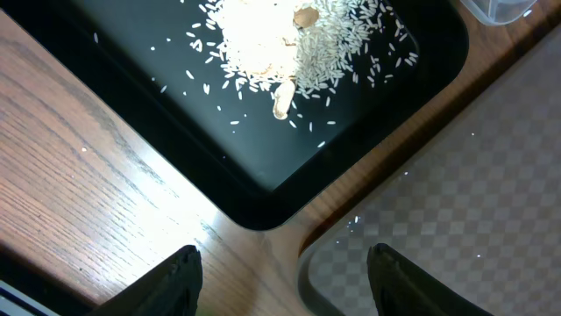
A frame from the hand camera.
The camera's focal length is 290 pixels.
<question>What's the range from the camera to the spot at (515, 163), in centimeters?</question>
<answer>23</answer>
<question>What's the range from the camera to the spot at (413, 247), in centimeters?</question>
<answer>25</answer>
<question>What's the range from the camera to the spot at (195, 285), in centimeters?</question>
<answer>9</answer>
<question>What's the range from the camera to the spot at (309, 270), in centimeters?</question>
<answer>25</answer>
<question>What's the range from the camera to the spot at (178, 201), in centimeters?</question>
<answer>23</answer>
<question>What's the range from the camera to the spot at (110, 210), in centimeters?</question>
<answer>23</answer>
